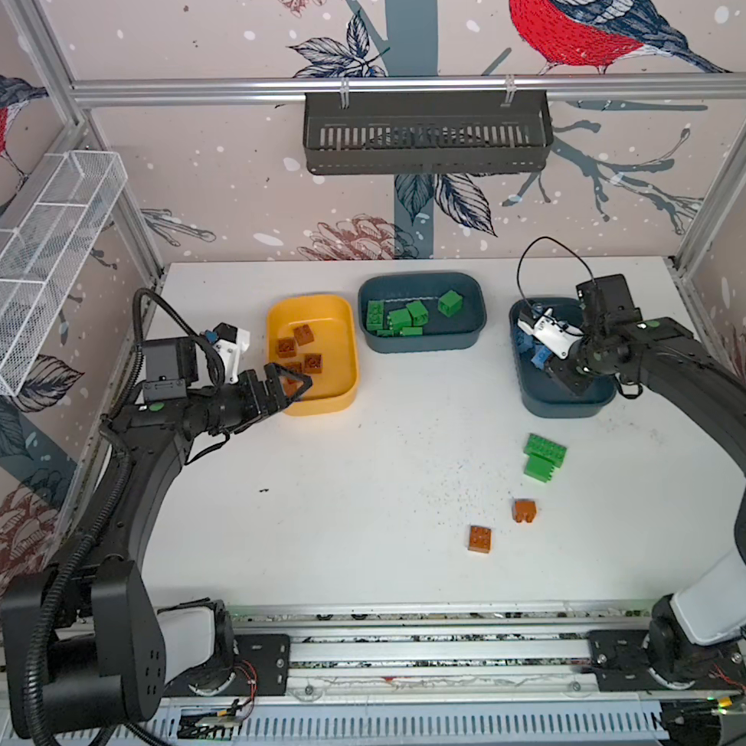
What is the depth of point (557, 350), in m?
0.823
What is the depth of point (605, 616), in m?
0.807
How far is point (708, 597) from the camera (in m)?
0.597
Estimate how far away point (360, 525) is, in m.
0.876
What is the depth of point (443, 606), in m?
0.811
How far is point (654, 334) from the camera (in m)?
0.650
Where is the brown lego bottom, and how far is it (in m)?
(480, 538), 0.840 m
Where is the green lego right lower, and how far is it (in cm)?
(538, 468), 92.6 cm
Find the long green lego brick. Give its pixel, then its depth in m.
(375, 308), 1.144 m
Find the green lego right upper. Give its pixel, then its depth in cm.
(544, 448), 94.2 cm
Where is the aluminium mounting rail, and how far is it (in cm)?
(440, 656), 76.0 cm
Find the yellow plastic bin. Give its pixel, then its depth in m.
(315, 335), 1.116 m
